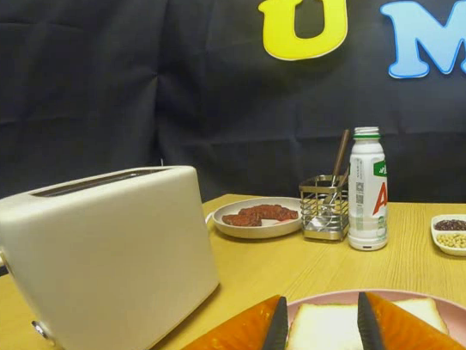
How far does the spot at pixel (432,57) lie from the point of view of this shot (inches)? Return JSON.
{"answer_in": 21.7}
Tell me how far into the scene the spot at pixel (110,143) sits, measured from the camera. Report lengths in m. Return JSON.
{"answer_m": 0.934}
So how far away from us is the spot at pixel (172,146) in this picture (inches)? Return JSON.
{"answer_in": 41.9}
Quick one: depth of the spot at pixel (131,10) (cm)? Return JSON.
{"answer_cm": 88.4}
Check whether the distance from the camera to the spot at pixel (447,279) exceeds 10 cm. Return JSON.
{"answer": true}
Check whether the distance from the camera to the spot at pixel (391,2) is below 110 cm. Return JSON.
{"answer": true}
